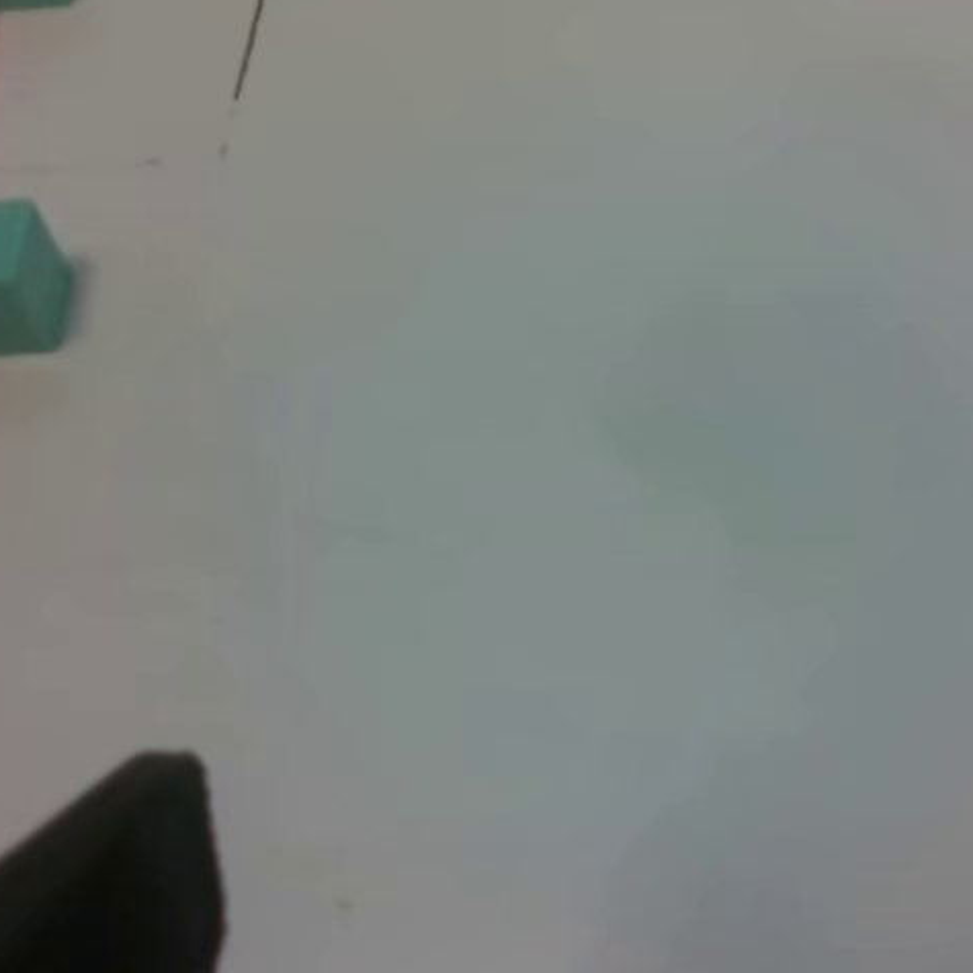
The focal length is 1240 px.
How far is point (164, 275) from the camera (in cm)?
49.1
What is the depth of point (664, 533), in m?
0.418
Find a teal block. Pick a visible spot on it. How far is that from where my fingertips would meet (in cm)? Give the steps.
Where the fingertips would meet: pixel (624, 793), depth ≈ 12.0 cm
Teal block: pixel (1, 277), depth ≈ 44.0 cm
Ahead = object depth - fingertip depth = 44.0 - 12.0 = 32.0 cm
Right of the fingertips ≈ -21.1 cm
Down from the fingertips ≈ -10.2 cm
Distance = sqrt(ahead^2 + right^2 + down^2) = sqrt(32.0^2 + (-21.1)^2 + (-10.2)^2) = 39.7 cm
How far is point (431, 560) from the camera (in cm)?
41.4
